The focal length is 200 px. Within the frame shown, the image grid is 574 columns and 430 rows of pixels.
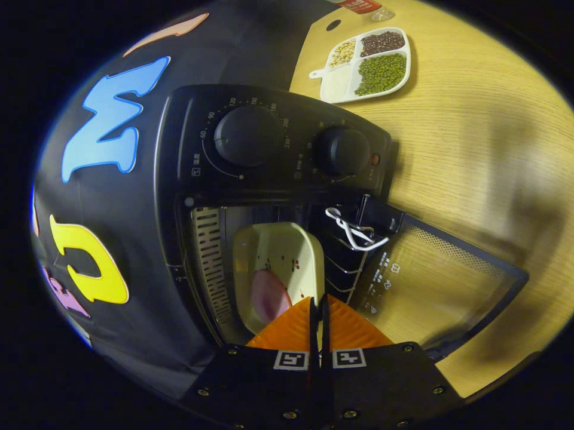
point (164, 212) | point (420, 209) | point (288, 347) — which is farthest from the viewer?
point (420, 209)

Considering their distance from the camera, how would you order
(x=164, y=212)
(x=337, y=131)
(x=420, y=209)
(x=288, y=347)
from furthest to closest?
(x=420, y=209)
(x=337, y=131)
(x=164, y=212)
(x=288, y=347)

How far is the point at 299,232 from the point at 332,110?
0.109 metres

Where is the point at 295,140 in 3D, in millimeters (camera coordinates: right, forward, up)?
(4, 117, 56)

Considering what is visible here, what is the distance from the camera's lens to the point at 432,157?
130 mm

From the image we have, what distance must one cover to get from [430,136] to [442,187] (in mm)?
58

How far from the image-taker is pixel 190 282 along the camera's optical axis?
0.384ft

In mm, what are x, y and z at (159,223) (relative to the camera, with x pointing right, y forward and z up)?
(-77, 96, -5)

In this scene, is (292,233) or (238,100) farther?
(292,233)

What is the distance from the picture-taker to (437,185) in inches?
5.10

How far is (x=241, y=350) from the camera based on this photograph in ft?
0.209

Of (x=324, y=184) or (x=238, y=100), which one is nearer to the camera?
(x=238, y=100)

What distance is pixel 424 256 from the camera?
13.4 centimetres

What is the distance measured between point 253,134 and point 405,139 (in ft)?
0.507

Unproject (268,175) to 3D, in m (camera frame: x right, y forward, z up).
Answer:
(-0.012, 0.119, 0.029)

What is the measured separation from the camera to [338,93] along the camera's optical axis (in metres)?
0.214

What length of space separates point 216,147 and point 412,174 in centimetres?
17.1

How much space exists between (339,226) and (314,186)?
0.161 ft

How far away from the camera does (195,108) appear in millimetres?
82

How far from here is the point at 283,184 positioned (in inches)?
4.98

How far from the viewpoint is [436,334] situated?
0.107 metres

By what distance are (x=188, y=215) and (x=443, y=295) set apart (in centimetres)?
21.3

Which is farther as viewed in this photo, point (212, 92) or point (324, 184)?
point (324, 184)
